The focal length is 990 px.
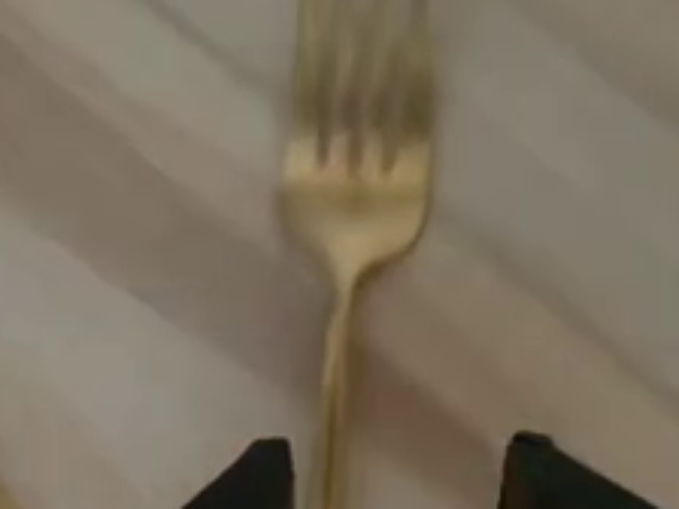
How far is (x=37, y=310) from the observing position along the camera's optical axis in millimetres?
184

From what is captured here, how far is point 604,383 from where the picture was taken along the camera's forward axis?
17.4cm

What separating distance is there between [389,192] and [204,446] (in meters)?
0.058

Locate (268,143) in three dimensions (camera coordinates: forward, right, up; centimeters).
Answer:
(18.2, -1.3, 2.0)

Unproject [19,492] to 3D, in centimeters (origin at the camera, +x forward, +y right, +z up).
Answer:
(18.2, -6.0, -4.5)

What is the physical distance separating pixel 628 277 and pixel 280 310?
2.46 inches

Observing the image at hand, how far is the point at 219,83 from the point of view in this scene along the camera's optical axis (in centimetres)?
18.4

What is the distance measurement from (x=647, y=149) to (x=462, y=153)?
1.28 inches

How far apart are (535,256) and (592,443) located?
0.114ft

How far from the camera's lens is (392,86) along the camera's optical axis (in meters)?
0.181

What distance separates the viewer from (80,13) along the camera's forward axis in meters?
0.187

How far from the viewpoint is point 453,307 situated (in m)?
0.177

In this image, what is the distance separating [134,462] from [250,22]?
3.32 inches

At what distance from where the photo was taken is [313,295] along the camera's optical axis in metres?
0.179

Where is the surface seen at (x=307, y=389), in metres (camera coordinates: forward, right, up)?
(0.178, -0.006, -0.025)

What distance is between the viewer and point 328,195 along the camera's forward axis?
0.591ft

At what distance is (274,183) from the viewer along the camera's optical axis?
18.2cm

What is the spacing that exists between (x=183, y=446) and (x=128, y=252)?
0.038m
